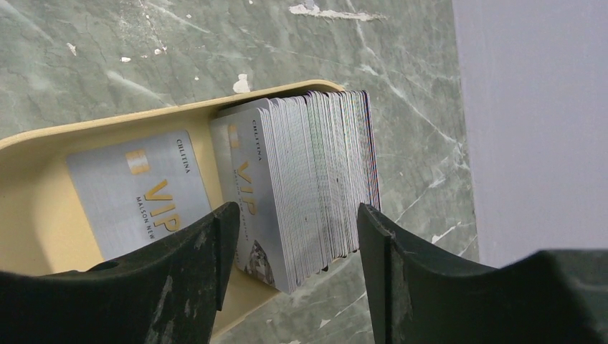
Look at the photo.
Which way is the tan tray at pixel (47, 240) from the fingertips, left or right, and how far, in cm? No need to be exact. -> left 11 centimetres
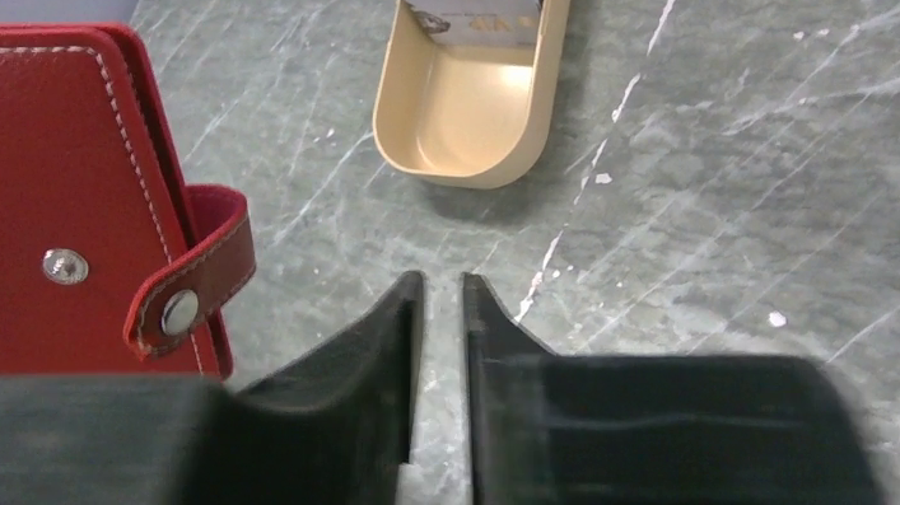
Which way is the red card holder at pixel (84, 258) from the fingertips, left or right, and how far, in cm? No need to be exact. -> left 8 centimetres
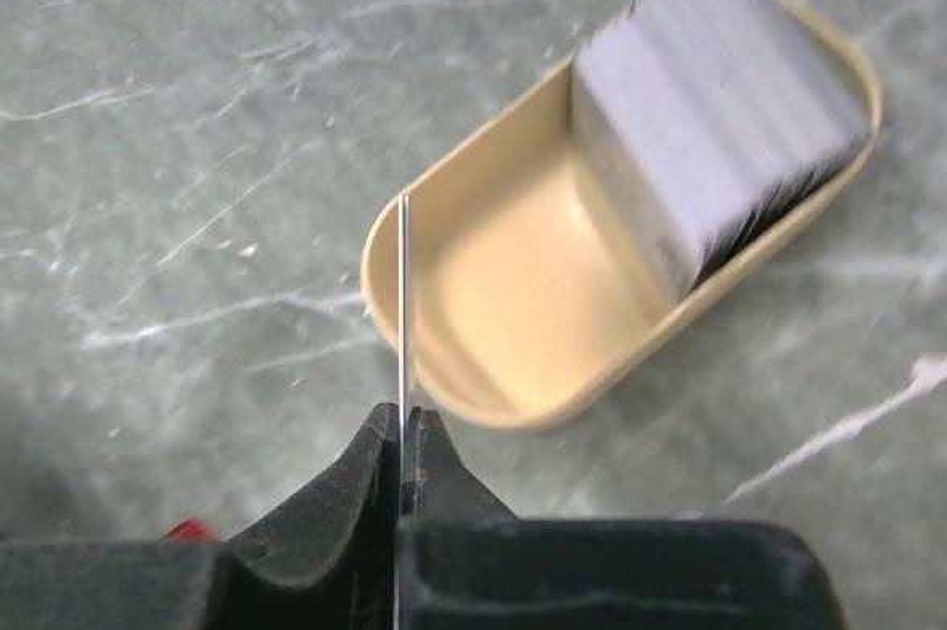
Which way is the tan tray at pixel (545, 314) from the fingertips, left or right, and how far, in cm? No need to be exact. -> right 5 centimetres
